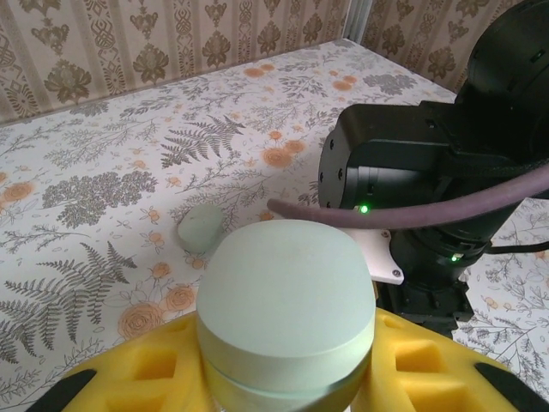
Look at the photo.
Q1. What distance is there between the desk located at 103,146 and the charging case located at 287,300? Reply in plain English.
A1. Best guess: 0.489m.

Q2. Seen from the camera, which is farther off, the charging case located at 287,300 or the surface at 43,306? Reply in plain English.
A2. The surface at 43,306 is farther.

Q3. Please report the distance between the lens and the desk located at 103,146. Reply in plain English.
A3. It's about 0.473m away.

Q4. I'd like the distance from the camera to the surface at 315,122. Reply in plain English.
A4. Close to 0.581m.

Q5. Is the gap between the camera and the surface at 33,190 smaller than 0.23m? (Y/N)
A5. N

Q6. Depth to the surface at 399,69, please. Reply in plain English.
A6. 0.774m or so.

Q7. What depth does the camera see the surface at 131,299 at? Reply in plain English.
A7. Approximately 0.327m.

